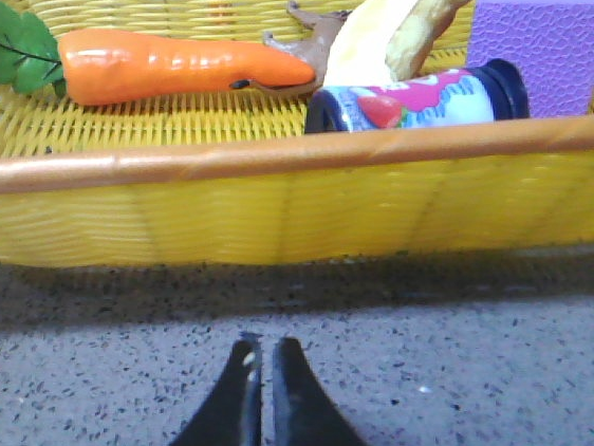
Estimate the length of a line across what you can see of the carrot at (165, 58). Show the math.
Actual size: about 12.0 cm
Endpoints: (63, 69), (275, 48)
Size in pixels = sqrt((275 - 63)^2 + (69 - 48)^2) = 213 px
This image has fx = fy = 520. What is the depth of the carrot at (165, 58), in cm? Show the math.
Distance from the camera = focal length * actual size / size in pixels = 520 * 12.0 / 213 = 29.3 cm
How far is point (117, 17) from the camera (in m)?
0.36
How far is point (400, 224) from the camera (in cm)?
16.6
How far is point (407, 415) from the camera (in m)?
0.15
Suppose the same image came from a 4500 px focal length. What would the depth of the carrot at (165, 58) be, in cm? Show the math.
Distance from the camera = focal length * actual size / size in pixels = 4500 * 12.0 / 213 = 253.5 cm
